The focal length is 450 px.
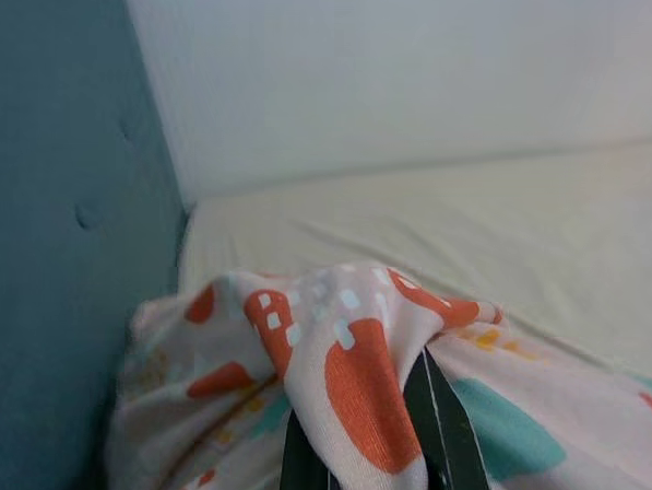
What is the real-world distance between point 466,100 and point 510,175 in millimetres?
176

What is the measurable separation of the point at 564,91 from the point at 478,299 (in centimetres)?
55.3

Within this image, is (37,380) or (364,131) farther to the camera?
(364,131)

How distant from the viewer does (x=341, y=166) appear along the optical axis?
929 millimetres

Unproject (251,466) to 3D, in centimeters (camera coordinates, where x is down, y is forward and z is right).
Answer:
(5.4, 10.8, -1.8)

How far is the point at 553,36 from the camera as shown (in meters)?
0.842

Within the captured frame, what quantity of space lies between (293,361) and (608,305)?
0.657 metres

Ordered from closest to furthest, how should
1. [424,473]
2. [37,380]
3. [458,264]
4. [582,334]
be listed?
[424,473]
[37,380]
[582,334]
[458,264]

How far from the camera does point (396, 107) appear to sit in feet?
2.873

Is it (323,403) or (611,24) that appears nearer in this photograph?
(323,403)

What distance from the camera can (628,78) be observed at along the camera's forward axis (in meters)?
0.910

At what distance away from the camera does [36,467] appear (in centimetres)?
31.2

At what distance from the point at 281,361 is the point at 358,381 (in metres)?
0.014

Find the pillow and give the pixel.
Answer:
(360, 392)

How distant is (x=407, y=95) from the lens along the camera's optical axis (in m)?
0.865

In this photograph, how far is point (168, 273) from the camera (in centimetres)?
71.7

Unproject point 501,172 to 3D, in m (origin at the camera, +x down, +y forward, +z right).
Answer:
(-0.150, 0.911, 0.364)

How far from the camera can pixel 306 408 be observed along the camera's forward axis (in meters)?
0.071
